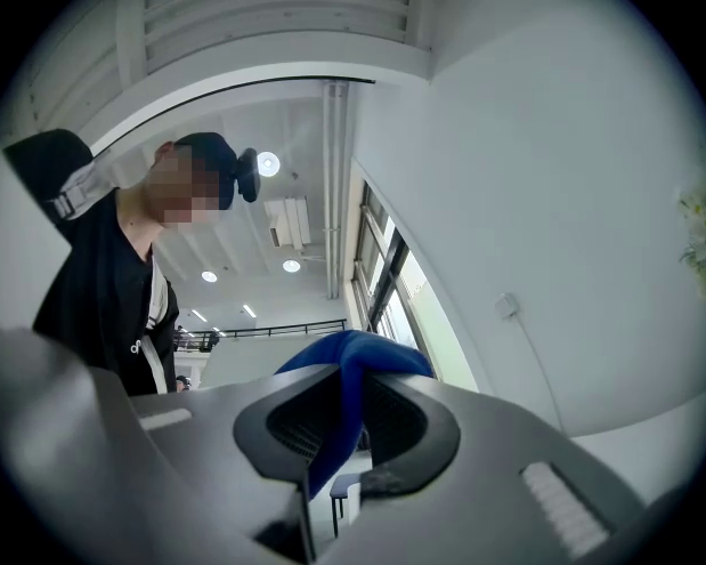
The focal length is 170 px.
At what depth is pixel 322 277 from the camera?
618.4 centimetres

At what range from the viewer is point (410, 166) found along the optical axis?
1.099 meters

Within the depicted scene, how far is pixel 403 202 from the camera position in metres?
1.308

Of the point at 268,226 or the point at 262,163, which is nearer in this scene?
the point at 262,163

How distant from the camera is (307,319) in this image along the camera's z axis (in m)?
5.838

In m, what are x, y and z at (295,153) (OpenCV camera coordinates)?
(-1.200, -2.715, 3.036)

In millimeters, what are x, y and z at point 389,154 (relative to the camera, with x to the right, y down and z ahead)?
(341, -1189, 1372)

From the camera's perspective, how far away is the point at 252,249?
14.892ft

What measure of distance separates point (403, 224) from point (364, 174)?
1.292 meters

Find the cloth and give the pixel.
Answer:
[360,350]

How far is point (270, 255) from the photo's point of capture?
4.875 m

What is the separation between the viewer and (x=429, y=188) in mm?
952

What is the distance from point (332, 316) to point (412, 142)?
5.586m

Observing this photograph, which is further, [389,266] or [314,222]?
[314,222]

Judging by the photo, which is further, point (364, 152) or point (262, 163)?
point (262, 163)

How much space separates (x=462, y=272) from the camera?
806mm

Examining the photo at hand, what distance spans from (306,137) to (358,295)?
4121mm

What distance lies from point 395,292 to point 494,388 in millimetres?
1860
